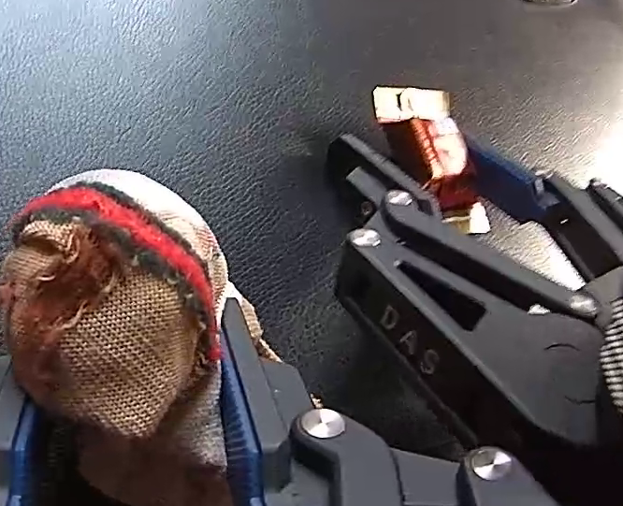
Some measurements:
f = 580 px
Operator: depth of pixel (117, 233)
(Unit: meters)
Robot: 0.082 m
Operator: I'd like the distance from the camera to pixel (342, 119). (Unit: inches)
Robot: 8.8 in
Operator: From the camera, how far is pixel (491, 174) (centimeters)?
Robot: 20.8 cm
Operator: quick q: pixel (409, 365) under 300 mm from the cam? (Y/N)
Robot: Y
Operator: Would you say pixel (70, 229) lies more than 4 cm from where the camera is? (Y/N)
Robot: Y
